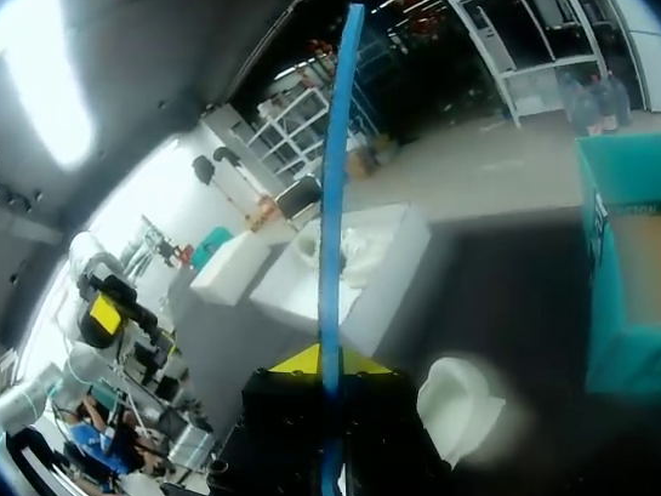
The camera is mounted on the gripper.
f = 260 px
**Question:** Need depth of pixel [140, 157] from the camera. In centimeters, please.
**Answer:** Its depth is about 344.0 cm.

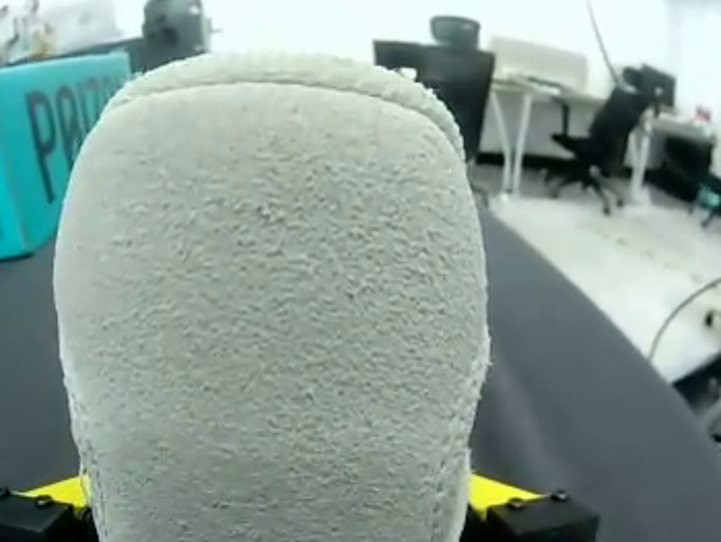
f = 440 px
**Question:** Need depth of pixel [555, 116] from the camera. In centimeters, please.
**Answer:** Its depth is about 334.7 cm.

